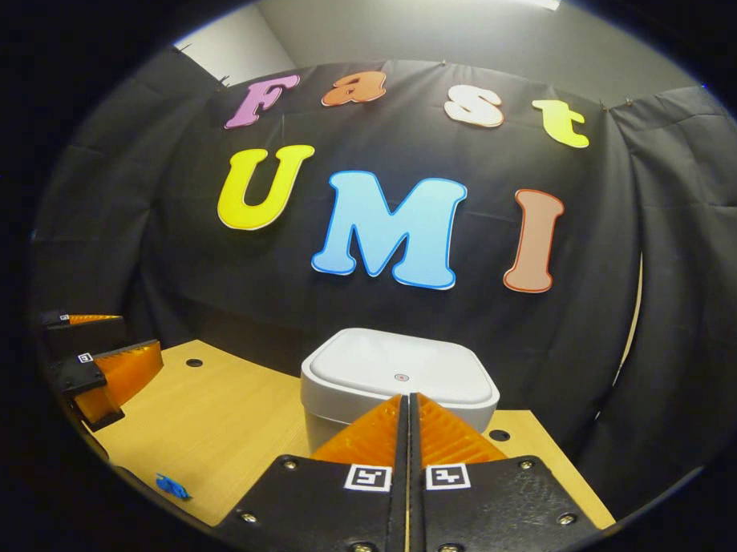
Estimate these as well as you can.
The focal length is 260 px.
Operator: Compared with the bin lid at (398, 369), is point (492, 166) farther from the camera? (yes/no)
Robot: Yes
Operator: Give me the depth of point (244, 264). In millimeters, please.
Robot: 666 mm
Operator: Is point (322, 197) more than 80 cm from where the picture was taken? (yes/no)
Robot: No
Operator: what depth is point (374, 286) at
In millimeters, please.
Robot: 604 mm
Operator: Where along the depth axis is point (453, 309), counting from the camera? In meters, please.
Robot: 0.587 m
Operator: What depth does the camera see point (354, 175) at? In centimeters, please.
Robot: 59.7 cm
